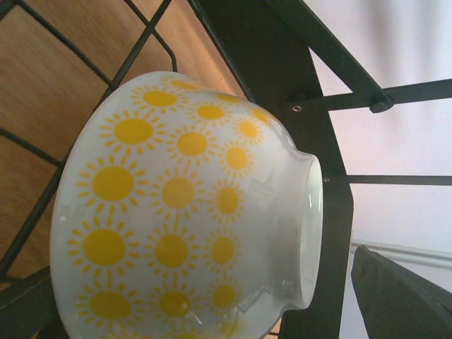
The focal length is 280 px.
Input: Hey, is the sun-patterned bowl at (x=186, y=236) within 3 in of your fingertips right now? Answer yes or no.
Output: yes
